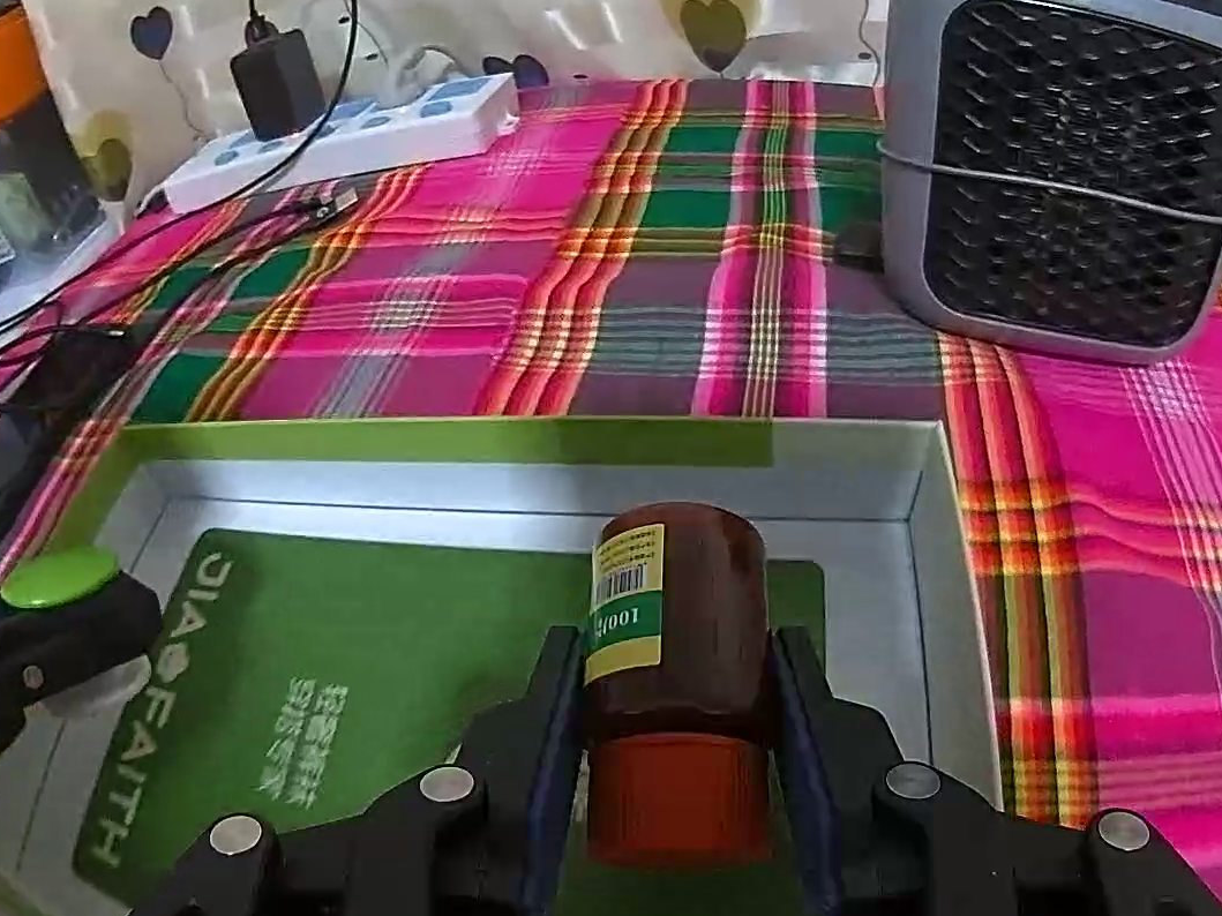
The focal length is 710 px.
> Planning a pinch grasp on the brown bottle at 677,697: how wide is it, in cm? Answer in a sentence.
A grasp on the brown bottle at 677,697 requires a jaw opening of about 3 cm.
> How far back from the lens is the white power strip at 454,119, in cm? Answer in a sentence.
The white power strip at 454,119 appears at a camera distance of 34 cm.
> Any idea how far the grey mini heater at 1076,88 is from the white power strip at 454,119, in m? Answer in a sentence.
The actual distance between the grey mini heater at 1076,88 and the white power strip at 454,119 is close to 0.31 m.
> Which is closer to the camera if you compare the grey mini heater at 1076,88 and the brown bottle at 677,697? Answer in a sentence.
Of the two, the grey mini heater at 1076,88 and the brown bottle at 677,697, the one nearest the camera is the brown bottle.
